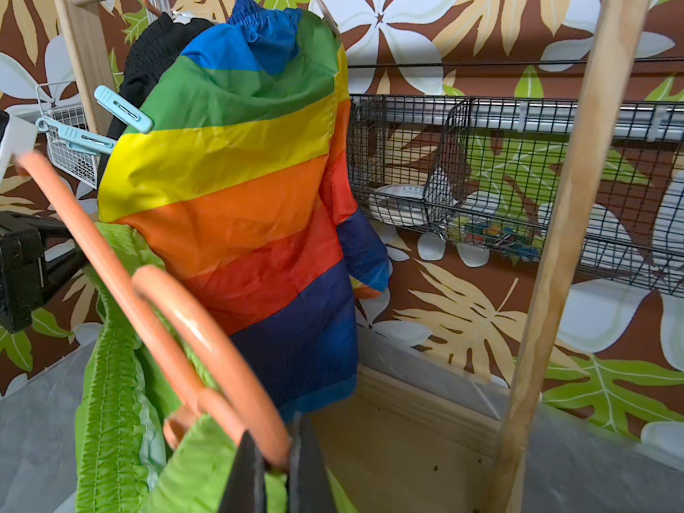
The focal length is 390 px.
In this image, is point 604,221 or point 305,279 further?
point 604,221

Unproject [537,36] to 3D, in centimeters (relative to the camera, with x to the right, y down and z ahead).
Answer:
(21.1, -23.1, 47.3)

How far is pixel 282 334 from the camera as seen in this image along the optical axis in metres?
0.374

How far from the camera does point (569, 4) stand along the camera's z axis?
17.67 inches

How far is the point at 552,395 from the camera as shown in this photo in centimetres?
66.6

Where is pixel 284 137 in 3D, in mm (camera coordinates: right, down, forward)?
(-51, -96, 324)

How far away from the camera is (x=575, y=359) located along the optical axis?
0.625 metres

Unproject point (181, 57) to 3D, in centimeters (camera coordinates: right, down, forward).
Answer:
(-11.7, -13.6, 25.6)

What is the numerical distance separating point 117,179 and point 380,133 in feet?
1.429

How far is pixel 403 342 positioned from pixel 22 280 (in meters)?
0.639

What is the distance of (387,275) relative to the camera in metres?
0.523

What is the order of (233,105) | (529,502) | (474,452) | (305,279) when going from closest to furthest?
1. (233,105)
2. (305,279)
3. (529,502)
4. (474,452)

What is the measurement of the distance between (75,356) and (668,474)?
35.19 inches

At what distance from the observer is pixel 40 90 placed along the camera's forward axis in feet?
1.796

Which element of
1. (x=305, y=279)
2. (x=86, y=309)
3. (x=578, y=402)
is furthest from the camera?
(x=86, y=309)

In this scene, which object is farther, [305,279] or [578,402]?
[578,402]

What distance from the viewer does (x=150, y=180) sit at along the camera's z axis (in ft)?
0.836

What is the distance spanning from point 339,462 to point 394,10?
564 millimetres

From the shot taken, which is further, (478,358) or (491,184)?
(478,358)

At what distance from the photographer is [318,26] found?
32.5cm

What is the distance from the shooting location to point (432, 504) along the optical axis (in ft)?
1.656

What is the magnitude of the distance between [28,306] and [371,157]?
0.505 meters

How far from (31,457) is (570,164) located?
710mm
